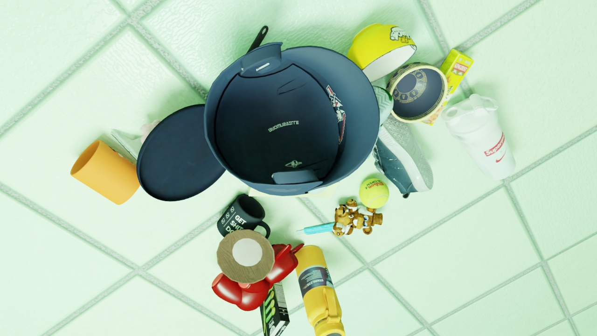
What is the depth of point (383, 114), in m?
0.759
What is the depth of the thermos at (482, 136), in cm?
88.7
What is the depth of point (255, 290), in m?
0.901
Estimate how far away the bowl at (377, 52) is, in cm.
72.6
